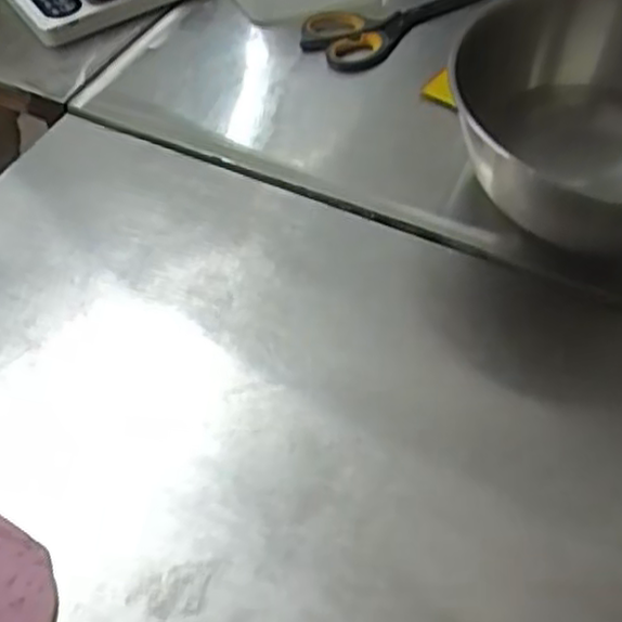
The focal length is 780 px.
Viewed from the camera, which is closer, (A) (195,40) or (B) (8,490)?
(B) (8,490)

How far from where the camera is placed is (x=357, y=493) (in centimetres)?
42.9

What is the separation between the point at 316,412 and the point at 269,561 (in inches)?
3.54

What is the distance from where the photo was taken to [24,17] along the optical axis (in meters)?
0.698

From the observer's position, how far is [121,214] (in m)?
0.586

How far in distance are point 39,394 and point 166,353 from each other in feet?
0.265

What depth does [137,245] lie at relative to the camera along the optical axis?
1.864 ft

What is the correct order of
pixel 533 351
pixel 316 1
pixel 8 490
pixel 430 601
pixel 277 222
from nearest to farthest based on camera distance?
pixel 430 601 → pixel 8 490 → pixel 533 351 → pixel 277 222 → pixel 316 1

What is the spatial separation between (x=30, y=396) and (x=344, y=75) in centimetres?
35.6

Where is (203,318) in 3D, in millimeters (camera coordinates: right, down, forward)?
(-70, 5, 505)

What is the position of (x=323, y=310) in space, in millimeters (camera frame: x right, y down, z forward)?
(8, 0, 498)

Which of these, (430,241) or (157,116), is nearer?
(430,241)

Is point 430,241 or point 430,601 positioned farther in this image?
point 430,241

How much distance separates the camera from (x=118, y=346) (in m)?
0.501

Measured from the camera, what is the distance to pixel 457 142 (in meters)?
0.622

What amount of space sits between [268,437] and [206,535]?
0.064 metres

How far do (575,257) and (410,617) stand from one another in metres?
0.240

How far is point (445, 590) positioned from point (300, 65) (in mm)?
417

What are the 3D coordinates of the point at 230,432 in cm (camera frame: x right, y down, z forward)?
(-4.7, 7.0, 45.3)

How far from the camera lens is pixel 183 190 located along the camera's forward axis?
60.4 cm

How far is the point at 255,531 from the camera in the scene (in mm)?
419

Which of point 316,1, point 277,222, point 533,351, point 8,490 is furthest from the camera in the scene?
point 316,1

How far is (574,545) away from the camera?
0.422 meters
